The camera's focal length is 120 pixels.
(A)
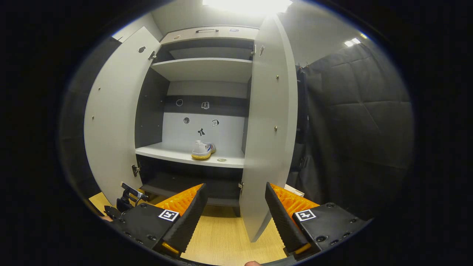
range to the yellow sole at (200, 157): 42 cm
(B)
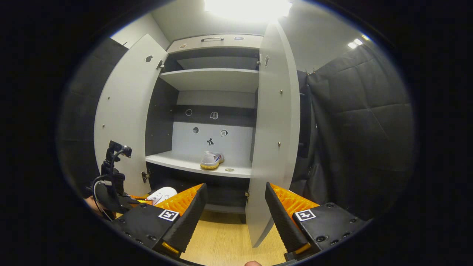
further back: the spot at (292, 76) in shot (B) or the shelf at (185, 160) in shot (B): the shelf at (185, 160) in shot (B)
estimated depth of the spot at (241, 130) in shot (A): 68 cm
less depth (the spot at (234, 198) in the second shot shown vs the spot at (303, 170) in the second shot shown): the spot at (234, 198) in the second shot shown
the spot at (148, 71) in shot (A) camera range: 35 cm
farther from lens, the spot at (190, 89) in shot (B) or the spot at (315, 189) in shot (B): the spot at (315, 189) in shot (B)
